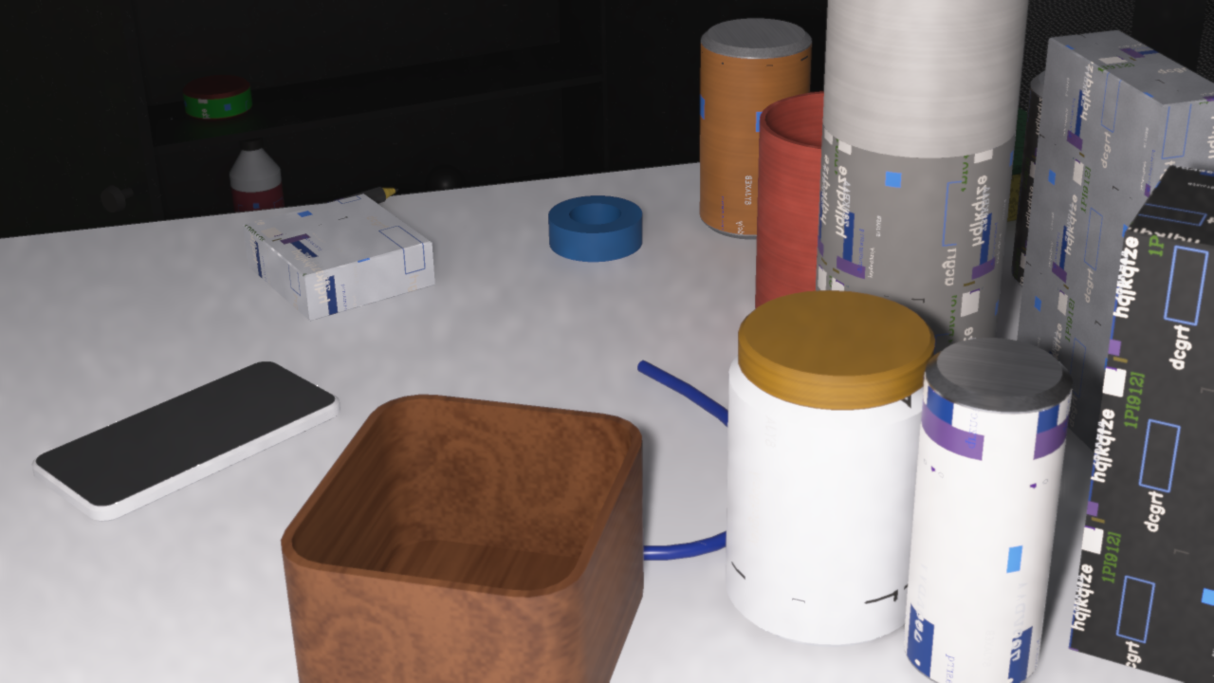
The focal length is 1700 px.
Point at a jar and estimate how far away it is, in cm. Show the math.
Position in the image: (824, 465)
Edges: (801, 643), (839, 290)
Apparent size = √((839 − 801)² + (643 − 290)²) = 355 px
Actual size ≈ 14.3 cm
Depth = focal length × actual size ÷ apparent size = 1700 × 14.3 ÷ 355 = 68.5 cm
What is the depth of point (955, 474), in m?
0.621
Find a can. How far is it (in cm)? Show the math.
Position in the image: (984, 509)
Edges: (915, 506), (1055, 517)
Apparent size = √((1055 − 915)² + (517 − 506)²) = 140 px
Actual size ≈ 5.2 cm
Depth = focal length × actual size ÷ apparent size = 1700 × 5.2 ÷ 140 = 63.1 cm
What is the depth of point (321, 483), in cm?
67.0
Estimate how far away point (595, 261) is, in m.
1.022
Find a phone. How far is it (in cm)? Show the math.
Position in the image: (183, 440)
Edges: (59, 494), (317, 385)
Apparent size = √((317 − 59)² + (494 − 385)²) = 280 px
Actual size ≈ 14.2 cm
Depth = focal length × actual size ÷ apparent size = 1700 × 14.2 ÷ 280 = 86.2 cm
